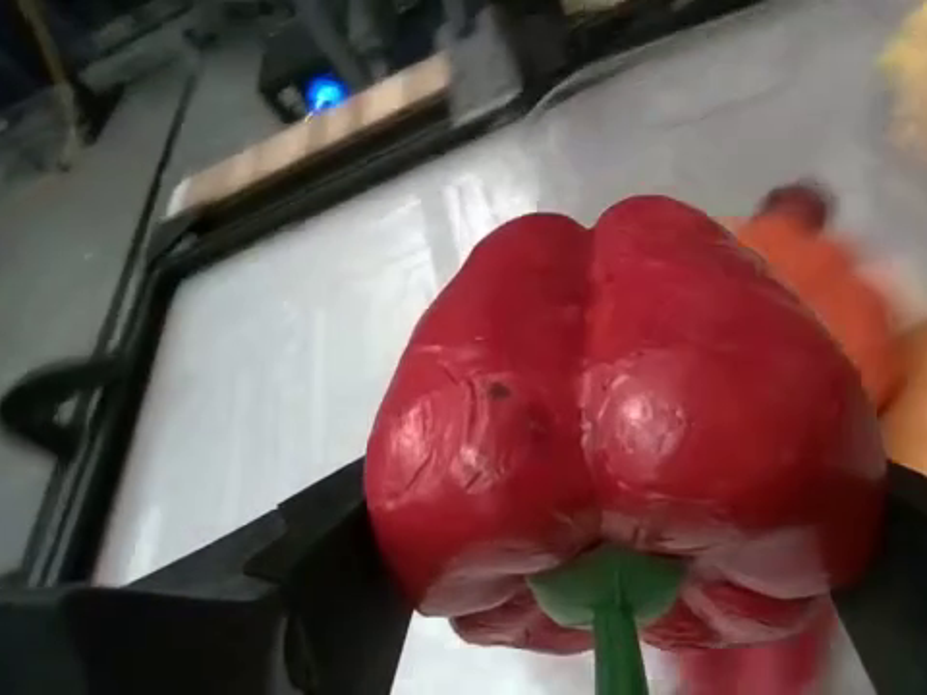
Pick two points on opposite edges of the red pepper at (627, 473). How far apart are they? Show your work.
True span ≈ 7.1 cm
Edges: (444, 290), (788, 634)
Apparent span = √((788 − 444)² + (634 − 290)²) = 486 px
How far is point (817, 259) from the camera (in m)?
0.203
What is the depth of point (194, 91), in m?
3.348
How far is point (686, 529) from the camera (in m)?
0.069
